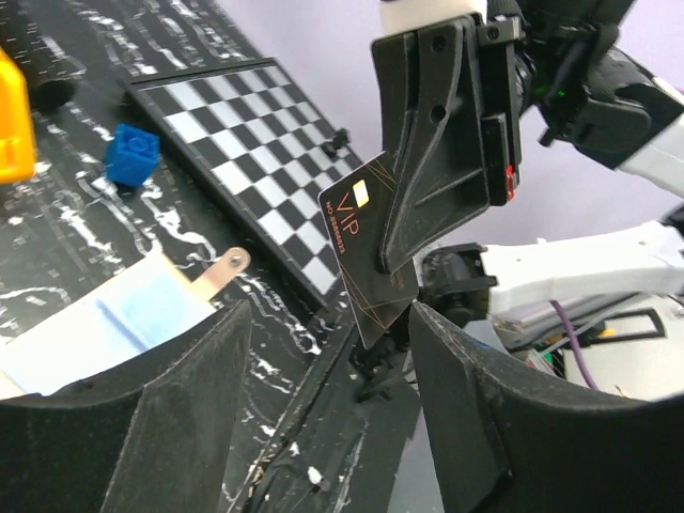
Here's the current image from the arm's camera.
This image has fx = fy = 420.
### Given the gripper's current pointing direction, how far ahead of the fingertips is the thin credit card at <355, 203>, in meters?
approx. 0.058 meters

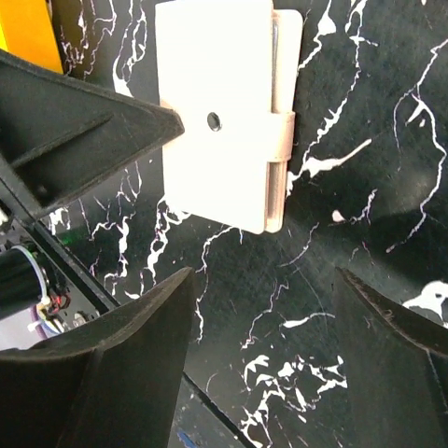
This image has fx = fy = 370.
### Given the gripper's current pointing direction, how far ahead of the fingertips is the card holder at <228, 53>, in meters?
approx. 0.078 meters

